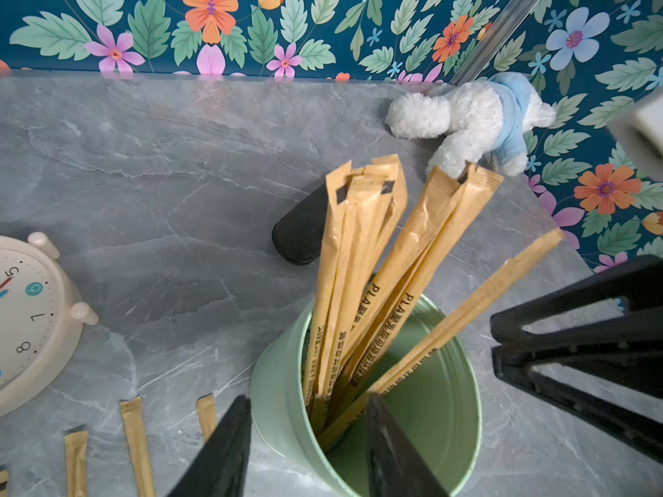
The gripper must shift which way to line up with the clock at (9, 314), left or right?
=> left
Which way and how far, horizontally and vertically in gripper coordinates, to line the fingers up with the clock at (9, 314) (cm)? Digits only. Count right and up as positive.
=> (-22.1, -4.3)
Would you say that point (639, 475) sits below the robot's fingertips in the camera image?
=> yes
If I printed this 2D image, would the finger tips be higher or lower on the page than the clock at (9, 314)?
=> lower
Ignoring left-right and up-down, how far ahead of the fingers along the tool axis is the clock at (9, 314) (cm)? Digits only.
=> 9.8
